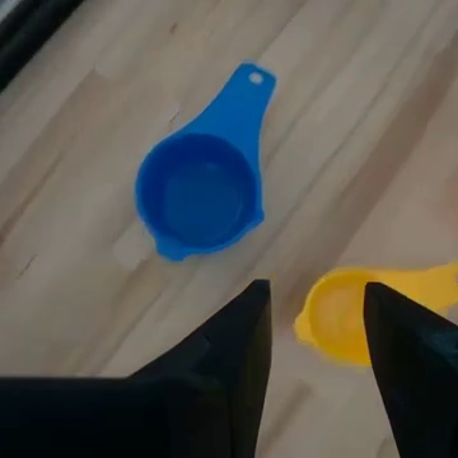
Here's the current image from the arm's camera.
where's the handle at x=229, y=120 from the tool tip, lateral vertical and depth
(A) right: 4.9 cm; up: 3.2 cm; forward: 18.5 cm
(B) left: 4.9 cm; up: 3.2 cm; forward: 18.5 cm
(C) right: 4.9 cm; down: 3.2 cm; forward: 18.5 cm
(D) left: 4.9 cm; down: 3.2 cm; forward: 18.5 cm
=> B
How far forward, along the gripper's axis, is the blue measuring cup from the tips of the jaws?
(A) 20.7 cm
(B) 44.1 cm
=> A
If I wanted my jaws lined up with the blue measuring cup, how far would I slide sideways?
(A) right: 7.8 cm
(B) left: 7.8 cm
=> B
